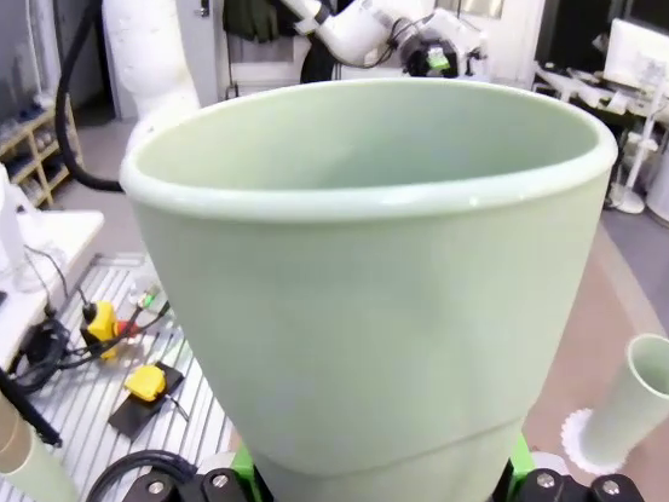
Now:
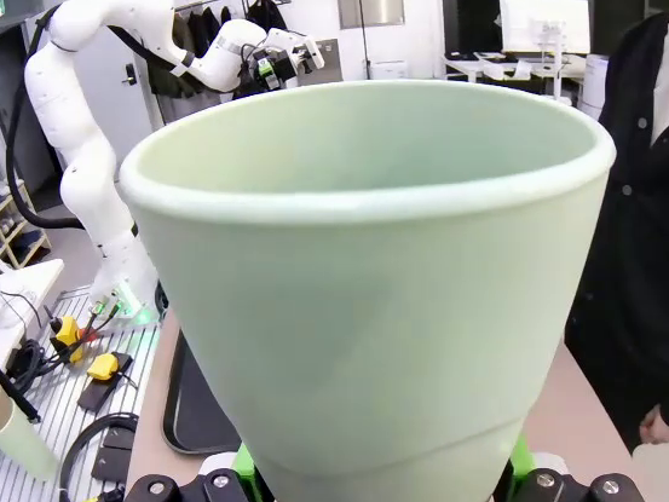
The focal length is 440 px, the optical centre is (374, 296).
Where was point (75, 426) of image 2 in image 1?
[103, 451]
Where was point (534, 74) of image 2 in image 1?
[628, 109]
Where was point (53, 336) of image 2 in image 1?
[85, 327]
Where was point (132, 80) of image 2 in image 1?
[205, 12]
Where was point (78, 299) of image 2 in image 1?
[116, 270]
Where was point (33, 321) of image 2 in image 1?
[58, 290]
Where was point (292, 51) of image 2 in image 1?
[461, 46]
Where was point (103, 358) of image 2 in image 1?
[146, 370]
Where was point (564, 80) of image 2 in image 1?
[655, 123]
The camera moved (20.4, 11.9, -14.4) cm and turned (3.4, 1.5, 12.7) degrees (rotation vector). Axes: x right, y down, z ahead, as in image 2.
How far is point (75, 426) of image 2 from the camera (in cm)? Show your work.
Match in image 1: (103, 451)
Lens distortion: too large to triangulate
Estimated depth ≈ 69.2 cm
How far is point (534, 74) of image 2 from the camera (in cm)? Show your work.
Match in image 1: (628, 109)
Lens distortion: too large to triangulate
Estimated depth ≈ 262.5 cm
